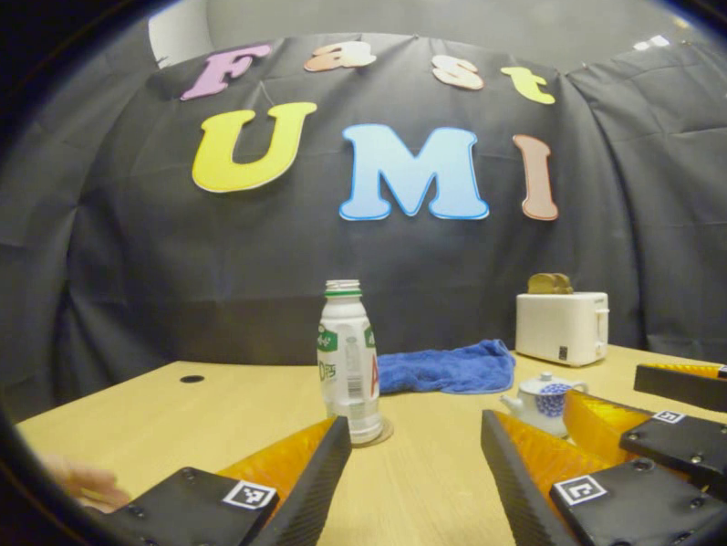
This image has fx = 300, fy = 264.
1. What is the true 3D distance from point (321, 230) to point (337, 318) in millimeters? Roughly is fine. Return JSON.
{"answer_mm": 451}
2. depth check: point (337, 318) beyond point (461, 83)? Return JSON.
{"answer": false}
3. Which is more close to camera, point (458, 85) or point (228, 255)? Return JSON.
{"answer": "point (228, 255)"}
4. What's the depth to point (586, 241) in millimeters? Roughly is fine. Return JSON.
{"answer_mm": 748}
